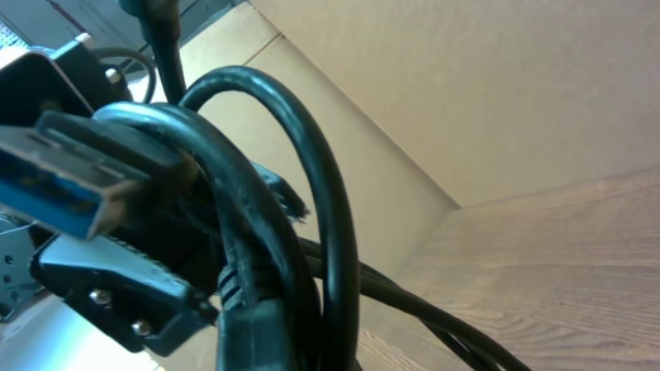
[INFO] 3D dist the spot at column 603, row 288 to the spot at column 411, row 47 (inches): 17.9
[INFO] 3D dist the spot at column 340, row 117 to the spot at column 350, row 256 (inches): 39.7
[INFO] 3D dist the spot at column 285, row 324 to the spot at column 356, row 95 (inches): 37.3
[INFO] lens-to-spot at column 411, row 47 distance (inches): 28.0
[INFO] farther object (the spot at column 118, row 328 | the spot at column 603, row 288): spot at column 603, row 288
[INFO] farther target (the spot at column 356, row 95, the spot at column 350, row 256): spot at column 356, row 95
